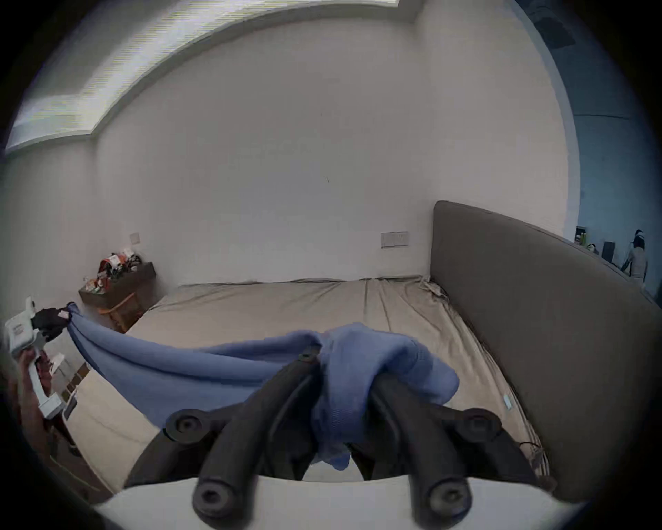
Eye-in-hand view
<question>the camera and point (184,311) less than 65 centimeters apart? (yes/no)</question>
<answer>no</answer>
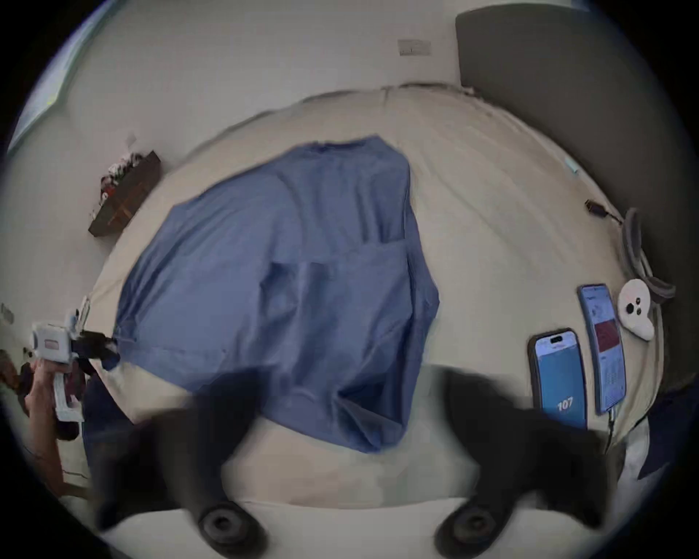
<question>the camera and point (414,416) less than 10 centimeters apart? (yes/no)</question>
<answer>no</answer>
